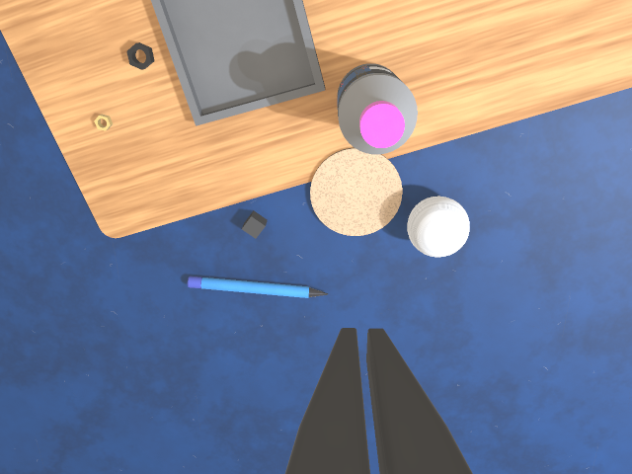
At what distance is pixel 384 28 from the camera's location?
460mm

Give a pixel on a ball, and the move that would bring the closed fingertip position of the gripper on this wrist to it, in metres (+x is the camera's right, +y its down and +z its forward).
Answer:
[438,226], offset (0.096, -0.037, 0.335)

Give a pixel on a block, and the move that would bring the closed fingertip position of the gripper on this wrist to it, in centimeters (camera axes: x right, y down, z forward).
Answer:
[254, 224], offset (-7.1, -3.9, 38.0)

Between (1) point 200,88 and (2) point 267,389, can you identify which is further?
(2) point 267,389

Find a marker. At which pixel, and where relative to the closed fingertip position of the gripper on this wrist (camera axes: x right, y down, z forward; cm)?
(253, 287), offset (-7.6, 2.4, 41.3)

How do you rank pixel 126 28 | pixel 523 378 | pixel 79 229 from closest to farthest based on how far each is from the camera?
pixel 126 28
pixel 79 229
pixel 523 378

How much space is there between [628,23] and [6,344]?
0.69 metres

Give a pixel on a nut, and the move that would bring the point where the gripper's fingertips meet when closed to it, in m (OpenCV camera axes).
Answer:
(133, 58), offset (-0.170, -0.183, 0.330)

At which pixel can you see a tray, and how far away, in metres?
(239, 53), 0.468 metres

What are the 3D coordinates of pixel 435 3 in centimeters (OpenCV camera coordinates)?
(10.1, -19.6, 45.2)

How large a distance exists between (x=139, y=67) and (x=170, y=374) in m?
0.34

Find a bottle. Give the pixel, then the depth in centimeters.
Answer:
(375, 110), 35.9 centimeters

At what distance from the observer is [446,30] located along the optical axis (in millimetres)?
459

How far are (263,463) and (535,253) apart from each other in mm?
403

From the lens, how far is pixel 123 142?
1.656 ft

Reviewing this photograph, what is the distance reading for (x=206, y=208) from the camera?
1.733 feet

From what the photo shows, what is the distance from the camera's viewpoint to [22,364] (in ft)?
2.00

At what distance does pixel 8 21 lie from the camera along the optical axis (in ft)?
1.53

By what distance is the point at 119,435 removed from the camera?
64.7 centimetres

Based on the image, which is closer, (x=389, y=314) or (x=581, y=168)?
(x=581, y=168)

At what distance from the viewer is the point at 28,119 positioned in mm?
501

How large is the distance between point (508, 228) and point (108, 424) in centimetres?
50.5

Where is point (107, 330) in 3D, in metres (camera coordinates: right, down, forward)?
(-0.228, 0.102, 0.589)
